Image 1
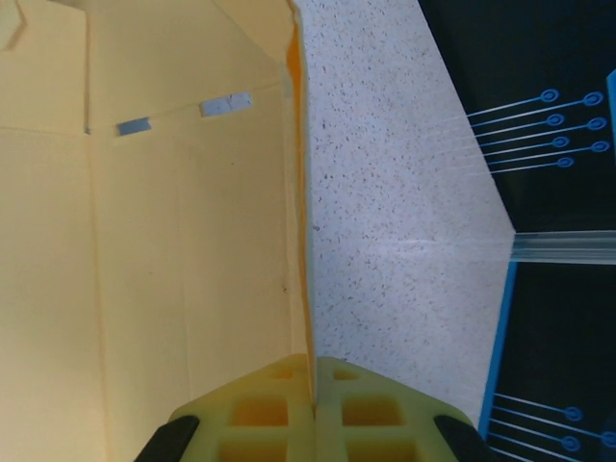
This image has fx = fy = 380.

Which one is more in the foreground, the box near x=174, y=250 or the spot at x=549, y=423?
box near x=174, y=250

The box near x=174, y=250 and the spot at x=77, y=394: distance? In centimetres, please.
6.8

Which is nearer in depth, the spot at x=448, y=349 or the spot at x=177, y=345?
spot at x=177, y=345

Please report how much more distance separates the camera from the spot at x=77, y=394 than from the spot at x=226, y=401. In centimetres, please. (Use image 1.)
8.1

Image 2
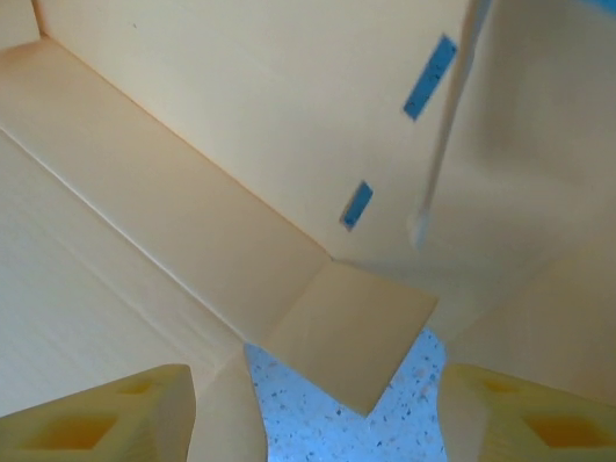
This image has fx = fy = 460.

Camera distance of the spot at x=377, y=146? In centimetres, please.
11.2

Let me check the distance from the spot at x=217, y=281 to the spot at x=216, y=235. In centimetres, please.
1.5

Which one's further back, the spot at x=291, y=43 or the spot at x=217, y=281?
spot at x=217, y=281

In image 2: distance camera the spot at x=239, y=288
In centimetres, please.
14.3

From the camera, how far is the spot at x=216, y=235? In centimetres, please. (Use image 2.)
14.9

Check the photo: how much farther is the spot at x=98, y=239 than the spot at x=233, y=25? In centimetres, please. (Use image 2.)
3.2

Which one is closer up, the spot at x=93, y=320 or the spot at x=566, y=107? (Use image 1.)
spot at x=93, y=320

